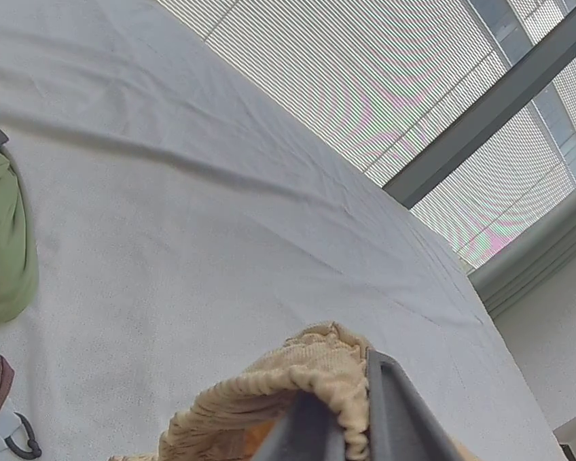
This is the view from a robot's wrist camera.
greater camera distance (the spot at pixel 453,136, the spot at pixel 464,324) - The spot at pixel 453,136.
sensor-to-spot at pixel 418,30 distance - 109.8 cm.
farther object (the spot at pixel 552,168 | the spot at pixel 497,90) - The spot at pixel 552,168.
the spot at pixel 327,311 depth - 54.8 cm.
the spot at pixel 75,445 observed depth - 22.1 cm.
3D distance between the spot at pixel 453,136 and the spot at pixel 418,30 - 48.8 cm.
